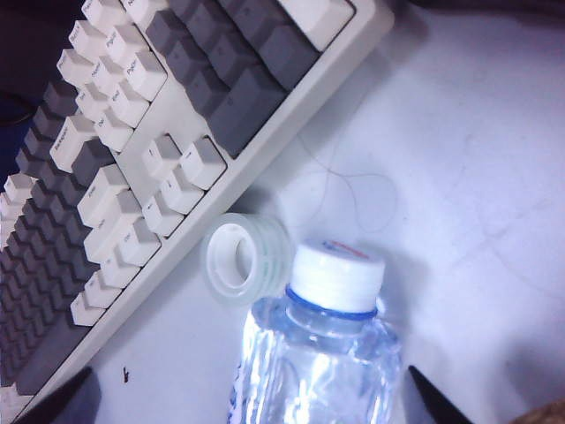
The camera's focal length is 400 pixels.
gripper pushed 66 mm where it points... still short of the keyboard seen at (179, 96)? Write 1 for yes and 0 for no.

1

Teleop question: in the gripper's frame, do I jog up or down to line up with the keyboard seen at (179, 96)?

Shift up.

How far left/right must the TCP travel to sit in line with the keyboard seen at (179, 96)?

Estimate: 0.04 m left.

